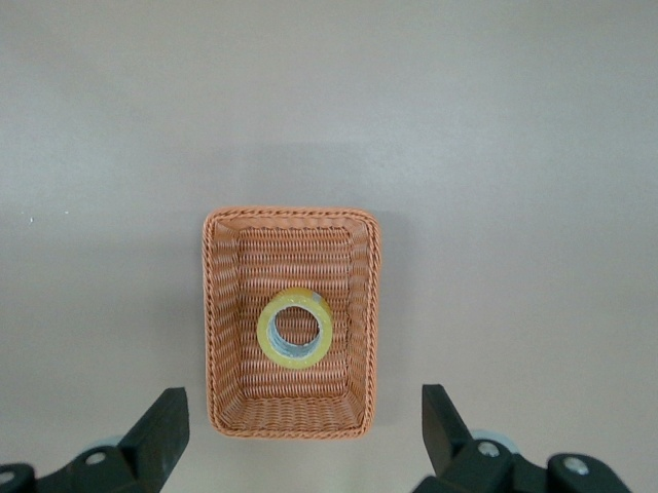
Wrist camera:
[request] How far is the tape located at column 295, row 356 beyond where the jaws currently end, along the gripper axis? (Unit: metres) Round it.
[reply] Roughly 0.41 metres.
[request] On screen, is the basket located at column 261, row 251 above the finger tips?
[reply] Yes.
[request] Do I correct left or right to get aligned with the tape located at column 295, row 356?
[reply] Hmm, left.
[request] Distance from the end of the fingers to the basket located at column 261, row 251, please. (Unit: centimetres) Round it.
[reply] The fingertips are 45 centimetres from the basket located at column 261, row 251.
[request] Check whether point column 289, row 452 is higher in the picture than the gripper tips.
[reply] No.
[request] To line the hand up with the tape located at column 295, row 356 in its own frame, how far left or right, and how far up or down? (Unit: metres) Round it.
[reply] The alignment correction needed for the tape located at column 295, row 356 in gripper coordinates is 0.04 metres left and 0.15 metres down.
